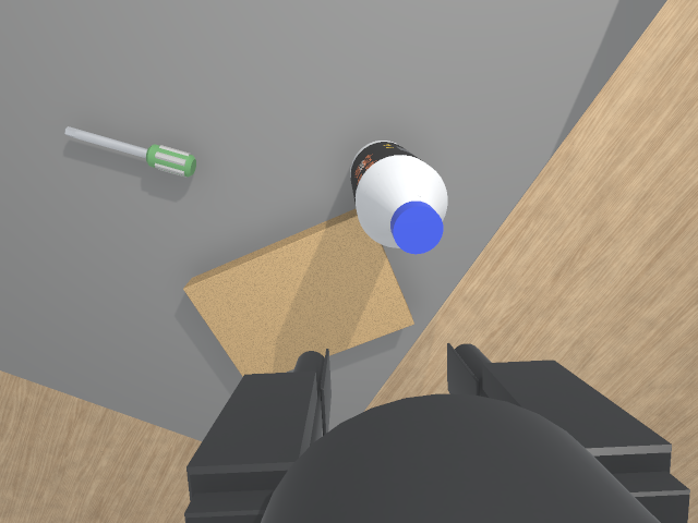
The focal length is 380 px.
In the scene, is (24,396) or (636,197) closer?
(636,197)

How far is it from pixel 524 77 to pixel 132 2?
37.3 centimetres

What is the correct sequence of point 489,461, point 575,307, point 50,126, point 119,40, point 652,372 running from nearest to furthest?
point 489,461
point 119,40
point 50,126
point 575,307
point 652,372

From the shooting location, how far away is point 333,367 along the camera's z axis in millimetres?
504

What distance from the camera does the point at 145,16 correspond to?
0.344m

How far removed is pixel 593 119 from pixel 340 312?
1.049 metres

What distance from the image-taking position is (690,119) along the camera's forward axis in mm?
1075

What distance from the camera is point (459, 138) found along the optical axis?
0.395 meters

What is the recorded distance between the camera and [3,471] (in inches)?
59.96

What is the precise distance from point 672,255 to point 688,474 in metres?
1.126

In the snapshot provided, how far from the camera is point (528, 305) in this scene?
129.8 centimetres

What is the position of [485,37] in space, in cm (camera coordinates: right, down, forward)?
(13.0, -21.3, 35.9)

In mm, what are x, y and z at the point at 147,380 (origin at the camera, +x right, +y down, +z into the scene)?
(-267, 159, 503)

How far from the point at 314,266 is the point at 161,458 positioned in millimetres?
1536

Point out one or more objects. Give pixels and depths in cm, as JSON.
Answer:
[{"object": "bottle", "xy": [396, 190], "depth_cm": 24.8}, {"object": "screwdriver", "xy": [153, 155], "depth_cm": 36.9}, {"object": "box", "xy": [301, 296], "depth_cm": 42.7}]

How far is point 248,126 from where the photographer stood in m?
0.384

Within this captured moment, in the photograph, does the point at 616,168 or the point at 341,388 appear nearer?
the point at 341,388

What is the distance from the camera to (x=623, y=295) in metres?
1.295
